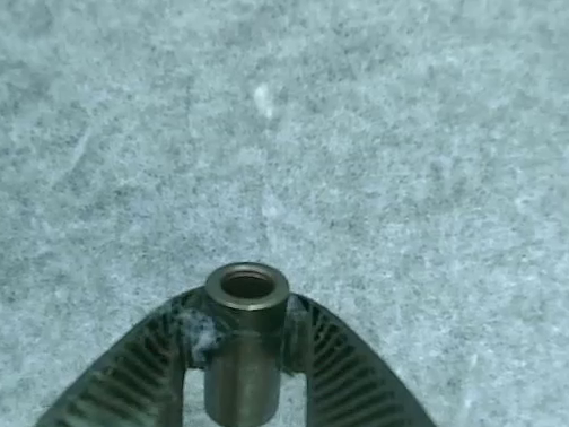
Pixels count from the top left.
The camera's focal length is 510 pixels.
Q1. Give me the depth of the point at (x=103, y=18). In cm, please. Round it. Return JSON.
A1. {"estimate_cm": 14}

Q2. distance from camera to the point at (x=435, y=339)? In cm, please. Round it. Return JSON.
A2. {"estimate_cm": 15}

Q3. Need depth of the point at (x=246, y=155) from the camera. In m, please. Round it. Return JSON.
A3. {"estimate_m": 0.14}

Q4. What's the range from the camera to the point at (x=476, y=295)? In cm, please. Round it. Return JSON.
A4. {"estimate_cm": 15}

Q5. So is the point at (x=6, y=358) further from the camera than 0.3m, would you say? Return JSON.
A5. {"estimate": false}

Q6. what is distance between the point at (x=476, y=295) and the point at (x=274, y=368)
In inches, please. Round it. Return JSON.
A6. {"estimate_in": 3}

